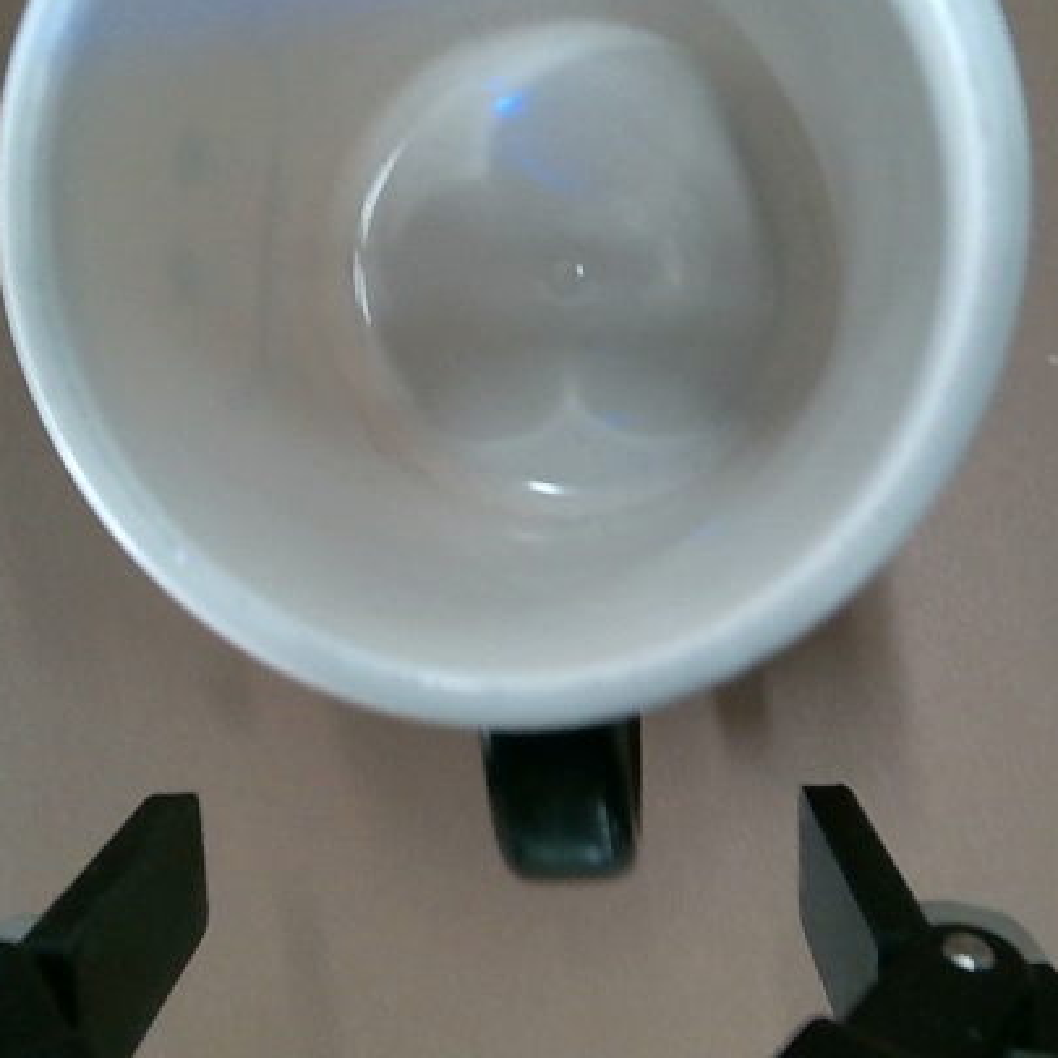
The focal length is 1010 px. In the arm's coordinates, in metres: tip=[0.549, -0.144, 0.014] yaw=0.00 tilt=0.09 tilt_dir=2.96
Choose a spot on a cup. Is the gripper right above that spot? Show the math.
Cup: at (515, 189)
Where the gripper would land: (503, 803)
Error right in the picture ≈ 0.002 m
Error up in the picture ≈ 0.100 m
Picture right, in the arm's axes = (cos(yaw), sin(yaw)) = (cos(0.00), sin(0.00)) = (1.000, 0.000)
Picture up, in the arm's axes = (-sin(yaw), cos(yaw)) = (0.000, 1.000)
Move = error right × picture right + error up × picture up = 0.002 × (1.000, 0.000) + 0.100 × (0.000, 1.000) = (0.002, 0.100) m
Target = tip + move = (0.549, -0.144) + (0.002, 0.100) = (0.551, -0.044) m
Length of the move = √(0.002² + 0.100²) = 0.100 m
Lined up (within 0.02 m)? 0.100 ≥ 0.02, so no
